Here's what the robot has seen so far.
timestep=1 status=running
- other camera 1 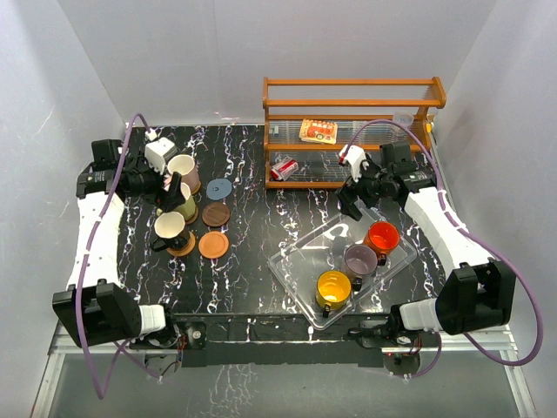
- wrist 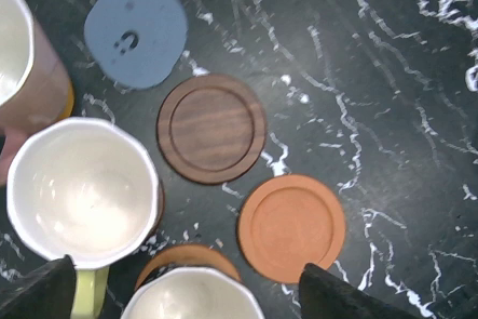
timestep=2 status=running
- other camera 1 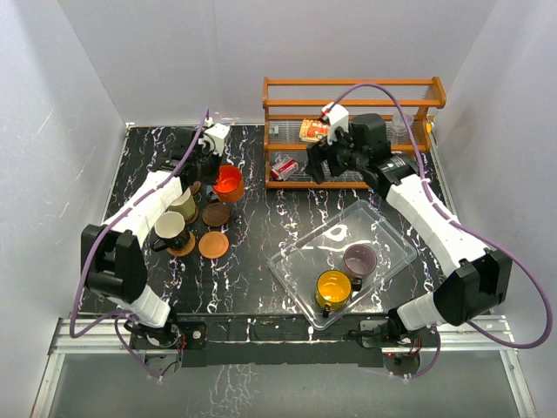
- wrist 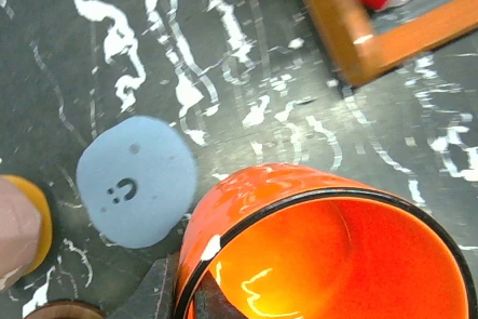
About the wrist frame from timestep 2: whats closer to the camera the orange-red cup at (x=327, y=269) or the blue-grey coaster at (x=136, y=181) The orange-red cup
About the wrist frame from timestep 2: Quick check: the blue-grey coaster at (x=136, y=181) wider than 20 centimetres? No
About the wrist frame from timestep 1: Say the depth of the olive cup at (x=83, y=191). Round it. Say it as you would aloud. Thirty-three centimetres
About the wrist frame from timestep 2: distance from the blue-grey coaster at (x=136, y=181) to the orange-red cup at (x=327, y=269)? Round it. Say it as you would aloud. Fifteen centimetres
